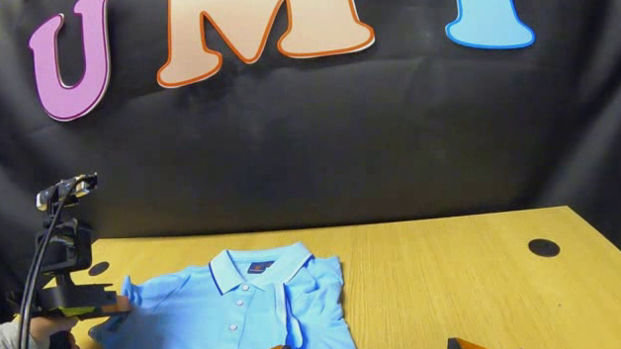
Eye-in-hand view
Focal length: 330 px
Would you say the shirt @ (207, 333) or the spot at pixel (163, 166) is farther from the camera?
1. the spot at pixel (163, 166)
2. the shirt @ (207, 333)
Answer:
1.
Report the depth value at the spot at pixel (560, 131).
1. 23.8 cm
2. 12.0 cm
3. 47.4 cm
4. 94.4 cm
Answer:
3.
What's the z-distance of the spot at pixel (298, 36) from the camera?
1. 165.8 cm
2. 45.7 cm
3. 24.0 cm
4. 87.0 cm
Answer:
2.
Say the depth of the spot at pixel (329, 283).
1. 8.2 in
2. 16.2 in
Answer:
2.
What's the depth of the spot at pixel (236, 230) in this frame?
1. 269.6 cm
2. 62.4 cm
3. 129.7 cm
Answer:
2.
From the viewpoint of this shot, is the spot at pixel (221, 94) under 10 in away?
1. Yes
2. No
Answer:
2.
